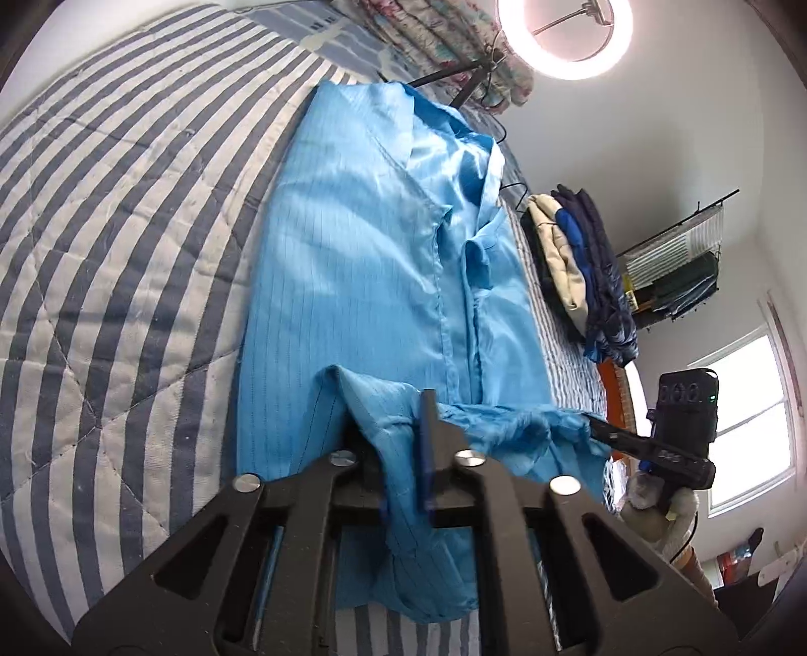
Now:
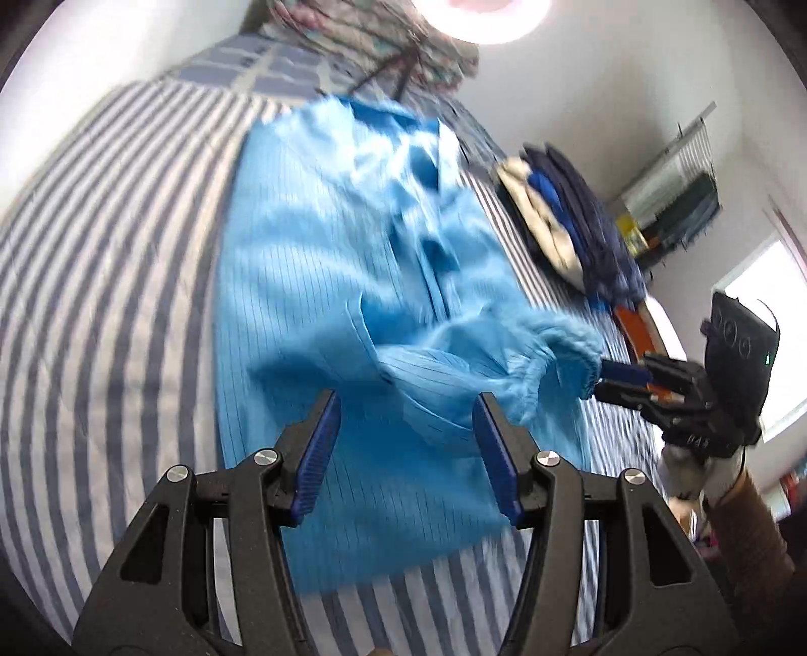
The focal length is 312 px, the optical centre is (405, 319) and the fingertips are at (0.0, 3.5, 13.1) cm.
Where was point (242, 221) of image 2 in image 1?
[302, 170]
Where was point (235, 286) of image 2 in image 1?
[286, 232]
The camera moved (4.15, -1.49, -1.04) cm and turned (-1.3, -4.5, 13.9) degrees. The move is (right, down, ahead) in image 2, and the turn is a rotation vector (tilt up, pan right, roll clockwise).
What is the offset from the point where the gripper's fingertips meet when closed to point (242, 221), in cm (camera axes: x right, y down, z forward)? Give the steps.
In image 1: (302, 170)
Lens distortion: too large to triangulate
Depth by eye ~ 18.9 cm
Right of the camera ~ -11.4 cm
Down from the camera ~ -6.9 cm
From the fingertips = (right, down, depth) - fingertips = (-11.4, -6.9, 18.9) - (0.0, 3.5, 13.1) = (-11.4, -10.4, 5.8) cm
Would closing now pinch that exact spot? no
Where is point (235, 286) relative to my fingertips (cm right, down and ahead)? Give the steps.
In image 1: (286, 232)
Lens distortion: too large to triangulate
Depth by eye ~ 16.5 cm
Right of the camera ~ -10.1 cm
Down from the camera ~ -2.0 cm
From the fingertips = (right, down, depth) - fingertips = (-10.1, -2.0, 16.5) - (0.0, 3.5, 13.1) = (-10.1, -5.5, 3.4) cm
Would closing now pinch that exact spot? no
